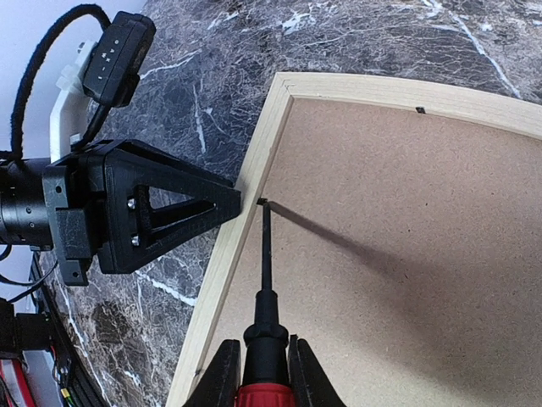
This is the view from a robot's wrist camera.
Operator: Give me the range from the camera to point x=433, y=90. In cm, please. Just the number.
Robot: 14.2
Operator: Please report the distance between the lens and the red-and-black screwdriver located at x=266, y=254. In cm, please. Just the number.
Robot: 13.1
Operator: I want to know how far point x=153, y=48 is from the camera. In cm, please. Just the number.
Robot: 35.2
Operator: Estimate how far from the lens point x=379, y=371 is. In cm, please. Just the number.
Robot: 12.8
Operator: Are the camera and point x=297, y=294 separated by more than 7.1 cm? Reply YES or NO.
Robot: YES.
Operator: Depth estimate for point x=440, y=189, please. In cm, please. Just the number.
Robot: 13.3
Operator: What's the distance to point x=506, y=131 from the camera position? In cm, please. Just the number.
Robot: 11.6
